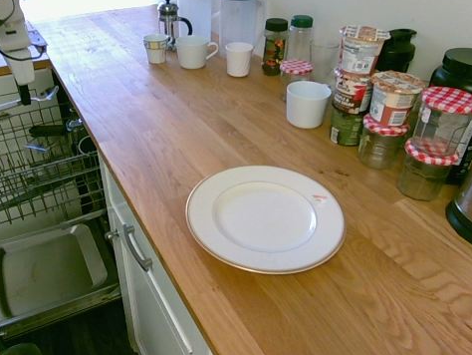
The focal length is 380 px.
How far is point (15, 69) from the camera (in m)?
0.844
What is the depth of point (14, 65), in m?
0.839
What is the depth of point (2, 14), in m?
0.770
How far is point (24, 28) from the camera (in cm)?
86.0
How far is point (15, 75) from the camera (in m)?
0.849
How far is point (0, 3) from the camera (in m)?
0.760
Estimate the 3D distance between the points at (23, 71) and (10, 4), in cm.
14.0
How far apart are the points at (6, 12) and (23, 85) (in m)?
0.212
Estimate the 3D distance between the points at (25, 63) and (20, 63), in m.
0.010
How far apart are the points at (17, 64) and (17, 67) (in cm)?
0.7
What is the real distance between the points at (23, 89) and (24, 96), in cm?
2.2
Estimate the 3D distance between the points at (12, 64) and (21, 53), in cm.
3.1
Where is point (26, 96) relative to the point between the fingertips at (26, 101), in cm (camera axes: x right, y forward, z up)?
0.9, -2.0, 1.0
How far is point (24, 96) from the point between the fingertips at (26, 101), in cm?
2.6
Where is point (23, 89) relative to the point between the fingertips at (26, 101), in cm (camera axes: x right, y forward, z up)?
1.0, -3.8, 2.5
